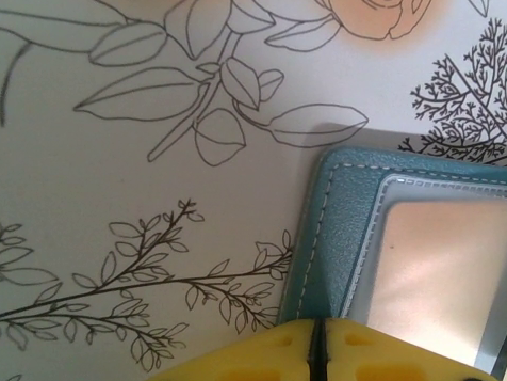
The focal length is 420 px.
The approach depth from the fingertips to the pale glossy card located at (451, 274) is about 1.3 centimeters.
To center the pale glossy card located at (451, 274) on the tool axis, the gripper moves 3.3 centimeters right and 0.7 centimeters up.
